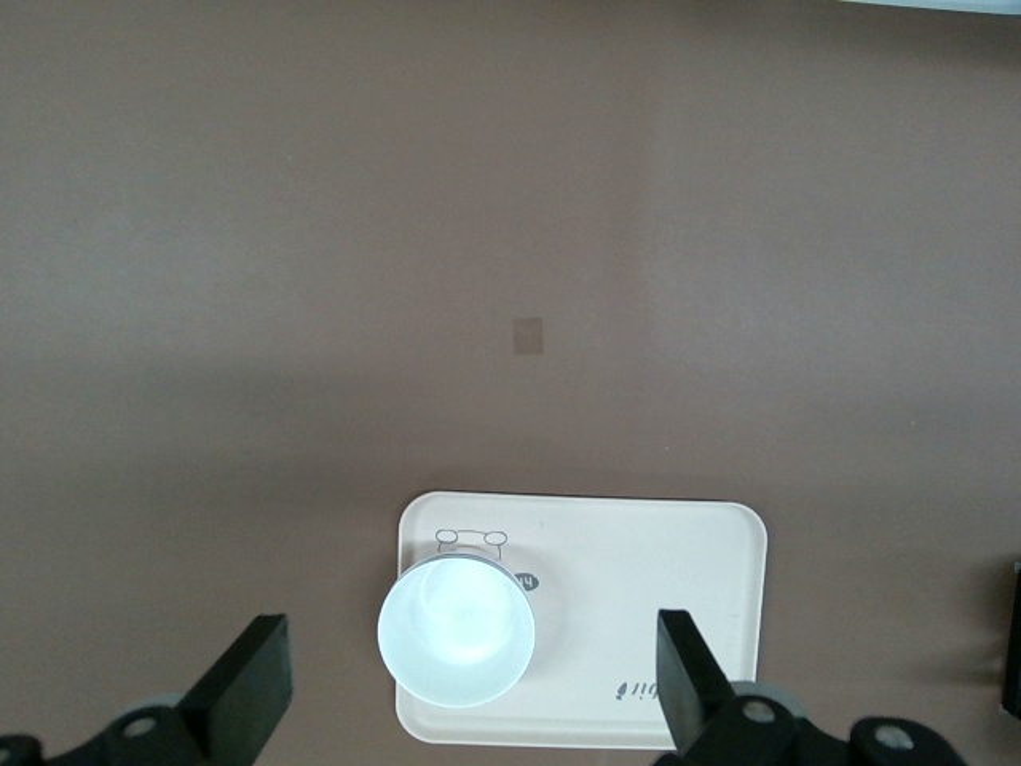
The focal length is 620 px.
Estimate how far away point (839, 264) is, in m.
0.500
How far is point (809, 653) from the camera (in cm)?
53.1
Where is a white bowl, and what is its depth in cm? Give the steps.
Position in the image: (455, 618)
Opposite edges: (378, 629), (533, 629)
Apparent span = 533 − 378 = 155 px
Real span ≈ 11.7 cm
Depth = focal length × real span / apparent span = 620 × 11.7 / 155 = 46.8 cm
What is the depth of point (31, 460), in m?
0.508
